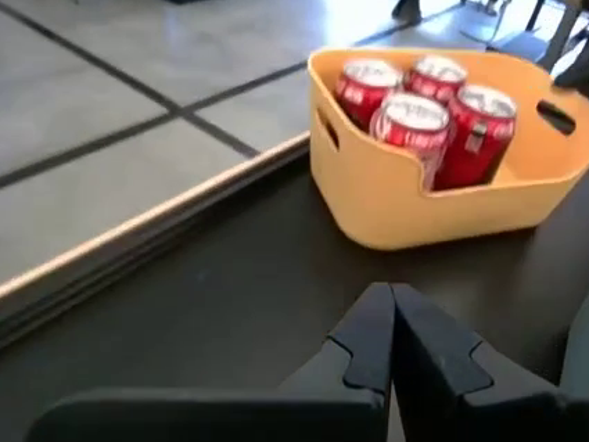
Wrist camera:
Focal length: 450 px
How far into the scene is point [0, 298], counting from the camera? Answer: 31.9 centimetres
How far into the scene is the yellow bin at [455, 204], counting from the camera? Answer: 35.8 centimetres
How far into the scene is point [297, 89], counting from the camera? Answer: 233.3 centimetres
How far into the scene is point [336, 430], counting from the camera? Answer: 3.4 centimetres
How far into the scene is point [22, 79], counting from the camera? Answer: 210.6 centimetres
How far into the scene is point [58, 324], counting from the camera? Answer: 32.7 centimetres
